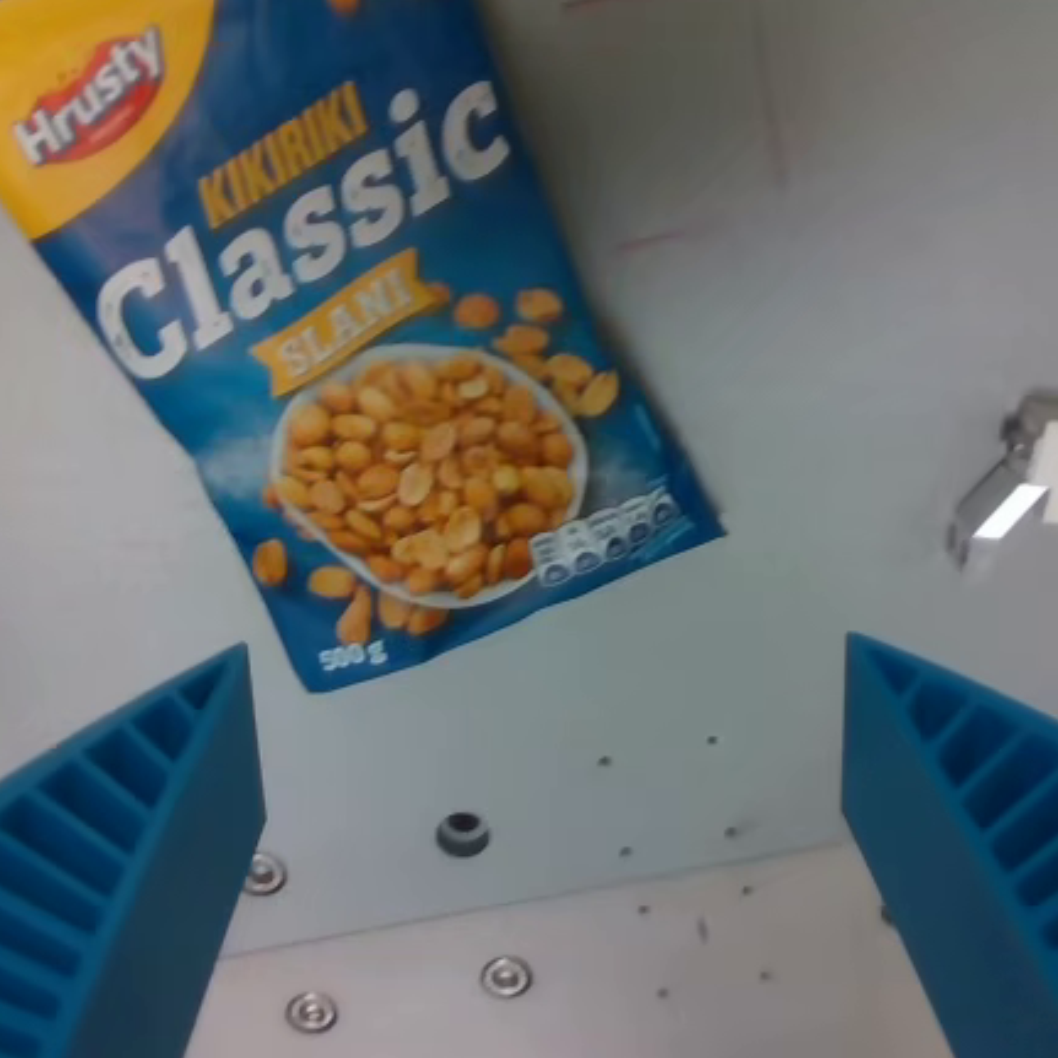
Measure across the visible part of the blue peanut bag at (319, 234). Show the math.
Actual size ≈ 12.3 cm
Edge pixels: (100, 336), (522, 141)
Apparent size = √((522 − 100)² + (336 − 141)²) = 465 px
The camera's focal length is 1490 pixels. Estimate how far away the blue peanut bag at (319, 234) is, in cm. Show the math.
Depth = focal length × actual size ÷ apparent size = 1490 × 12.3 ÷ 465 = 39.4 cm
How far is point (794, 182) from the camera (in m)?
0.411
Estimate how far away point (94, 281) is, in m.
0.390
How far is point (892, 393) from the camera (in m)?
0.437
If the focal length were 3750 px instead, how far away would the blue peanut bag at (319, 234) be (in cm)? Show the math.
Depth = focal length × actual size ÷ apparent size = 3750 × 12.3 ÷ 465 = 99.2 cm
